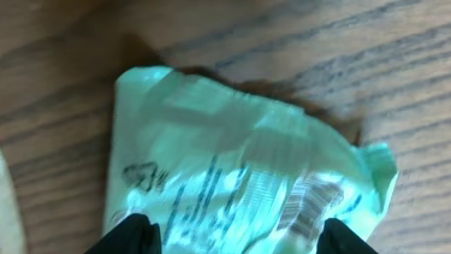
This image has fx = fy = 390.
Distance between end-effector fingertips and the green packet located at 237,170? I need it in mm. about 16mm
